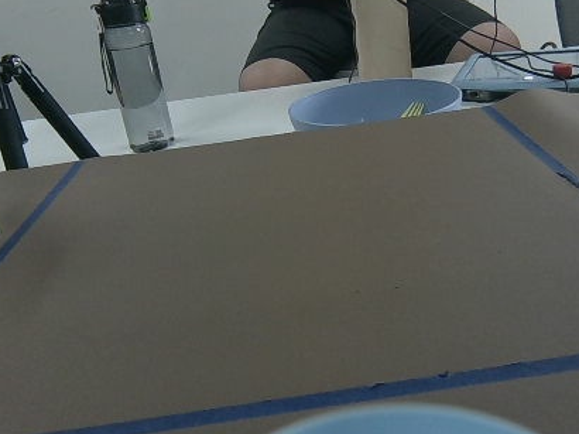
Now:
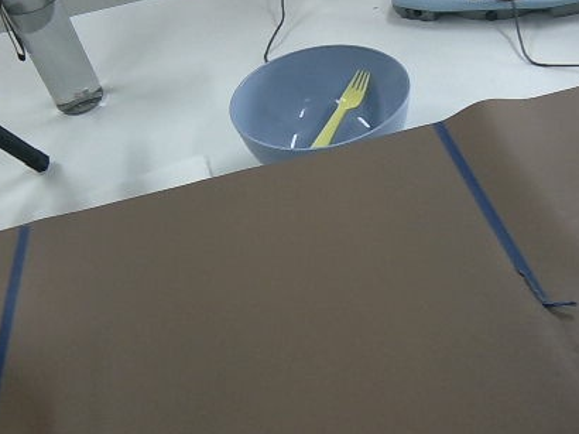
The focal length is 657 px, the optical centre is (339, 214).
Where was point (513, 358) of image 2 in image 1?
[550, 219]
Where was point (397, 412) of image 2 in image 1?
[420, 250]
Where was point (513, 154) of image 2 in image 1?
[557, 116]
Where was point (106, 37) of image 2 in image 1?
[187, 112]
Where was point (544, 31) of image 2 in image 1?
out of view
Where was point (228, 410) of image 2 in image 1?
[241, 250]
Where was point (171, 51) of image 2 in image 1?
[243, 119]
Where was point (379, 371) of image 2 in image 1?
[404, 228]
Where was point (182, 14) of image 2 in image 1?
[258, 100]
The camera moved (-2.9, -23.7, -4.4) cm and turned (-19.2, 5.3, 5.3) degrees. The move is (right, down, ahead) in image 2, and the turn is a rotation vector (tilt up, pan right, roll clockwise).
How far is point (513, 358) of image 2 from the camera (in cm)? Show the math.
Same point in image 1: (550, 219)
Lens distortion: small
Without the rotation = (550, 219) rotated by (19.2, -5.3, -5.3) degrees = (484, -24)
Shift in y = -24 − 358 = -382 px
Pixels from centre = -24 − 214 = -238 px
Depth = (focal length × move down − pixels from centre × move ahead) / shift = (657 × (-23.7) − (-238) × (-4.4)) / (-382) = (-15570.9 − 1047.2) / (-382) = -16618.1 / (-382) = 43.5 cm
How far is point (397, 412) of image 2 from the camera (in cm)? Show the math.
Same point in image 1: (420, 250)
Lens distortion: small
Without the rotation = (420, 250) rotated by (19.2, -5.3, -5.3) degrees = (353, 20)
Shift in y = 20 − 412 = -392 px
Pixels from centre = 20 − 214 = -194 px
Depth = (focal length × move down − pixels from centre × move ahead) / shift = (657 × (-23.7) − (-194) × (-4.4)) / (-392) = (-15570.9 − 853.6) / (-392) = -16424.5 / (-392) = 41.9 cm
